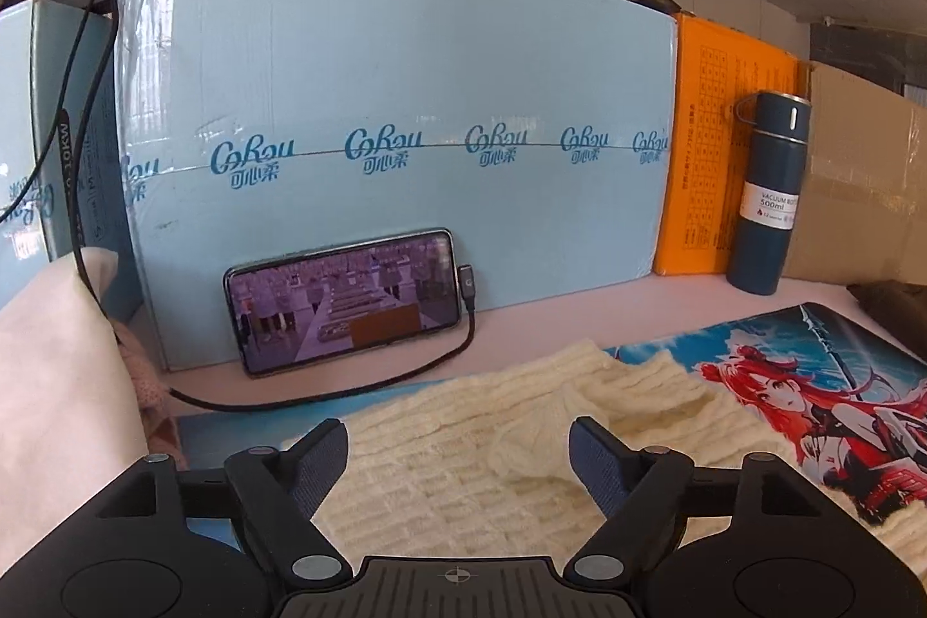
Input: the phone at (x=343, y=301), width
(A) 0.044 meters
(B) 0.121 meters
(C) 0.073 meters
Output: C
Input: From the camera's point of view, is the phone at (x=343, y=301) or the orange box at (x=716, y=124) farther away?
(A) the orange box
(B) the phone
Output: A
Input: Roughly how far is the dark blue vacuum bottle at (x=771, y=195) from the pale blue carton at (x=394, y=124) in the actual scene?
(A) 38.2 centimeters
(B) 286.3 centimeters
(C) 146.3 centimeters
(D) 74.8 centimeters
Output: A
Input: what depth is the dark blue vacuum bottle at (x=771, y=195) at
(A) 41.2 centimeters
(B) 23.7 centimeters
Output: A
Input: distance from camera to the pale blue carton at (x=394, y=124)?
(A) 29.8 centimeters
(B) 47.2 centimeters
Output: A
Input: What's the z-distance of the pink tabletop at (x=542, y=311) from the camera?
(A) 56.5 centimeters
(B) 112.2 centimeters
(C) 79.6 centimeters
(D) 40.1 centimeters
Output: D
